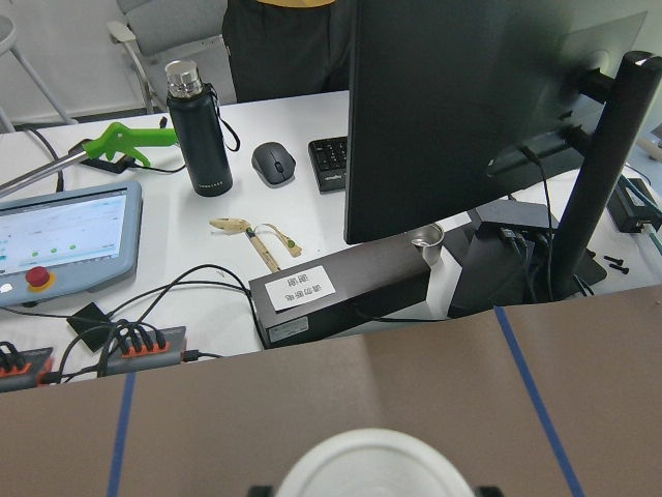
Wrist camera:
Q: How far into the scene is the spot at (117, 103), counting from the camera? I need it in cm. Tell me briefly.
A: Depth: 226.7 centimeters.
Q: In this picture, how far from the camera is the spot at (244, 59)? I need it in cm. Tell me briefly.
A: Somewhere near 104.5 centimeters.
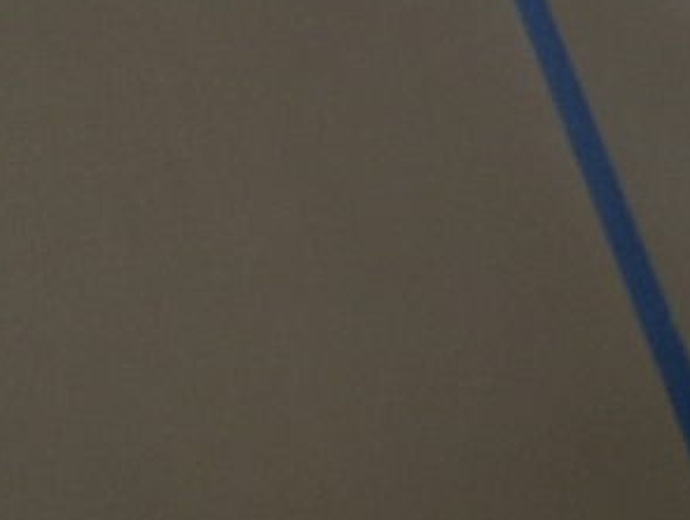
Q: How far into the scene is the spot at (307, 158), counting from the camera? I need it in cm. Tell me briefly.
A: Depth: 36.2 centimeters.
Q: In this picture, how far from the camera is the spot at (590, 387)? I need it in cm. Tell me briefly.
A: Somewhere near 31.8 centimeters.
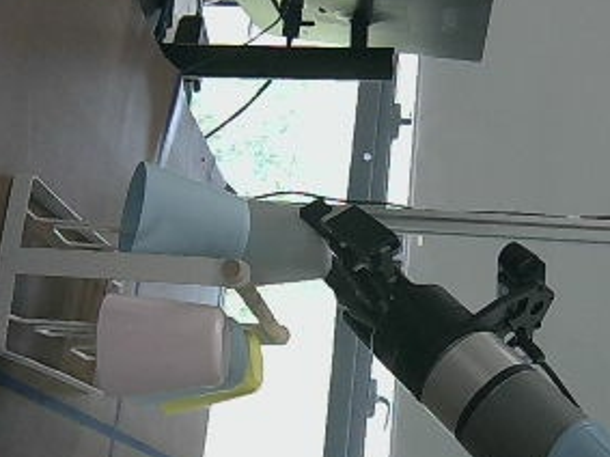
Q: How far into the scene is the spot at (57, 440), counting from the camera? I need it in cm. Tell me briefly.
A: Depth: 83.8 centimeters.
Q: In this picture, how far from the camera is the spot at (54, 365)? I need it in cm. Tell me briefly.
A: Somewhere near 82.2 centimeters.
